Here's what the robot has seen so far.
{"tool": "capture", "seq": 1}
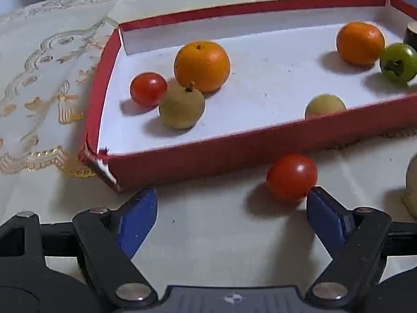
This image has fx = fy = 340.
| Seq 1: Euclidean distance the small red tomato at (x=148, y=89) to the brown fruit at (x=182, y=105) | 1.5 in |
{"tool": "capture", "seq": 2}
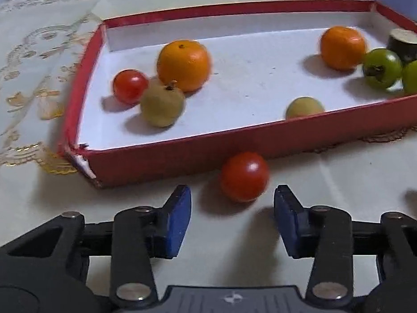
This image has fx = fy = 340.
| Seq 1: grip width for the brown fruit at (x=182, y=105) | 1.1 in |
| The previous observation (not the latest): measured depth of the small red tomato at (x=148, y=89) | 9.2 in |
